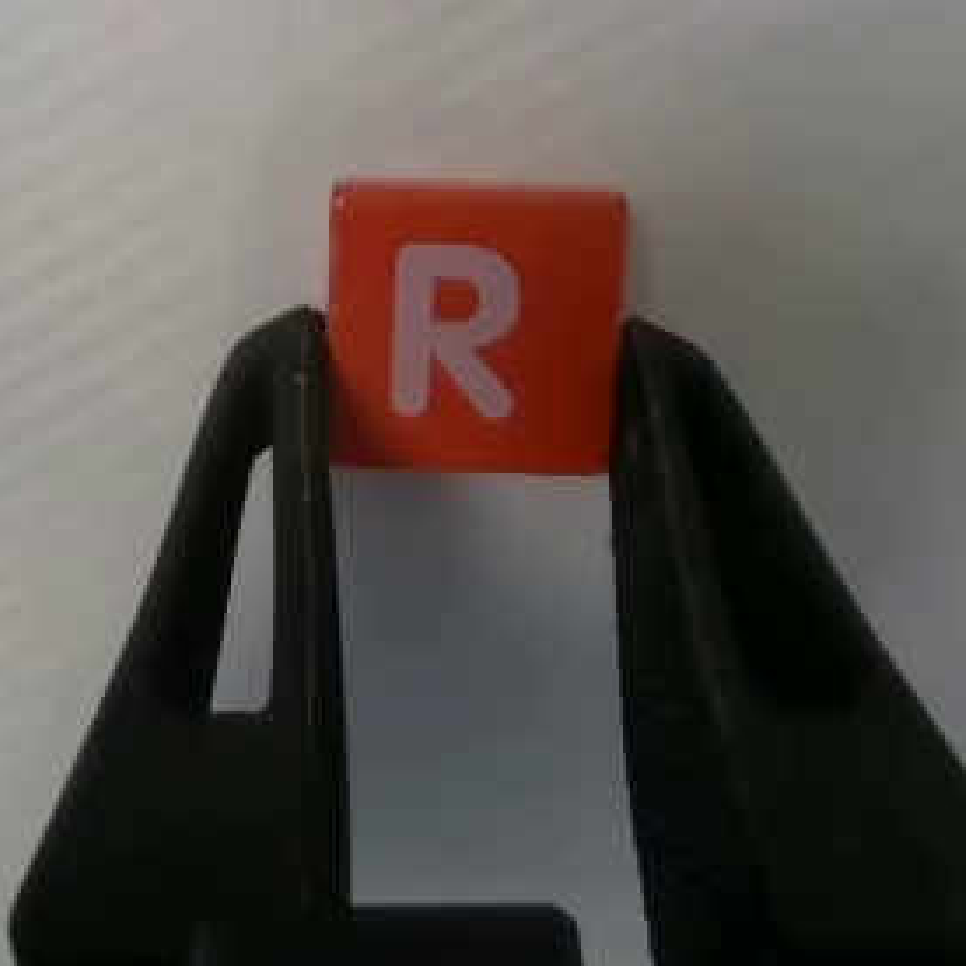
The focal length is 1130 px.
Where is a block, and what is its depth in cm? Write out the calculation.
Location: (474, 264)
Endpoints: (331, 322), (618, 333)
Size in pixels = sqrt((618 - 331)^2 + (333 - 322)^2) = 287 px
Physical size: about 2.9 cm
Depth = focal length * physical size / size in pixels = 1130 * 2.9 / 287 = 11.4 cm
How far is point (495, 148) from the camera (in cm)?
12.4
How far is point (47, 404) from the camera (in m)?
0.13
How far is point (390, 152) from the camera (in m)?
0.12
